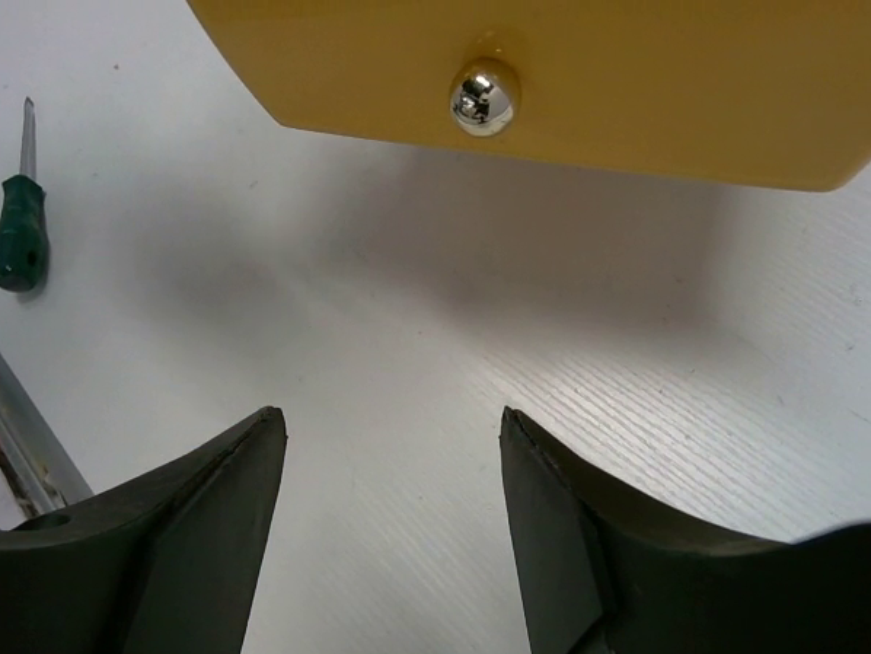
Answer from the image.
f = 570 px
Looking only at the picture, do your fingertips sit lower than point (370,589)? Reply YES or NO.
NO
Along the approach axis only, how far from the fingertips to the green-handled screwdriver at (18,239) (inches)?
8.9in
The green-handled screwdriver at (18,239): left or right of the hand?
Left
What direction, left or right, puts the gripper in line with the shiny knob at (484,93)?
Right
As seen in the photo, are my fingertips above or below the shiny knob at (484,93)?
Below
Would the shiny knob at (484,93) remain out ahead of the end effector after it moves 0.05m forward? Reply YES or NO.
YES
